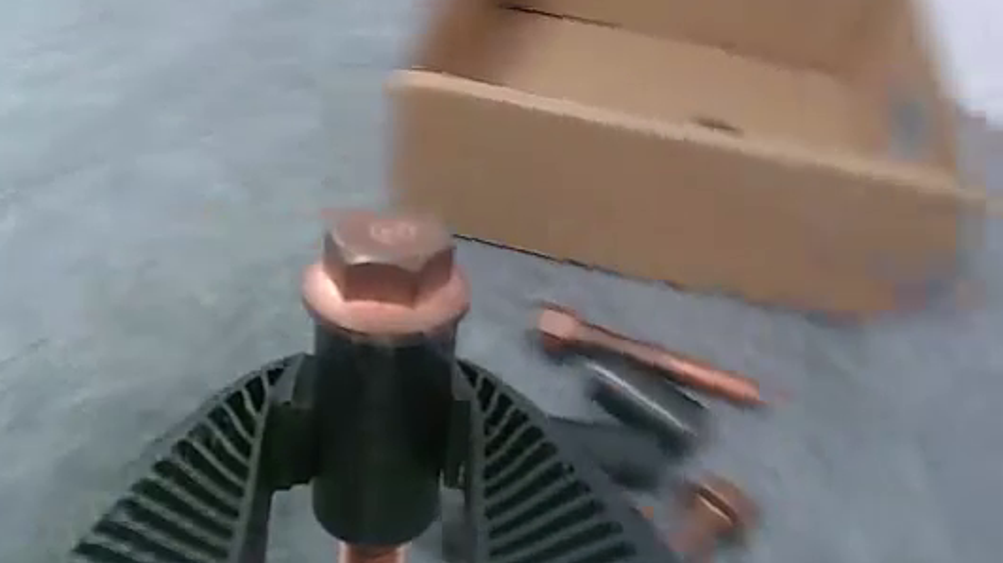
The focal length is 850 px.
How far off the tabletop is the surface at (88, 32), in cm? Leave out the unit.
0.0

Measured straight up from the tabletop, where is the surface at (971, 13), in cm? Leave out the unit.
3.6

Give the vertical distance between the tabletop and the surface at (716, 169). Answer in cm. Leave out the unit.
5.8

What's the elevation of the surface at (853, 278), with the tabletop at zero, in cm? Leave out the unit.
2.4

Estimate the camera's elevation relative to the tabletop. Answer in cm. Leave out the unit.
23.3

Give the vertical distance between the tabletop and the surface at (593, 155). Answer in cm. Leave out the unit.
5.3

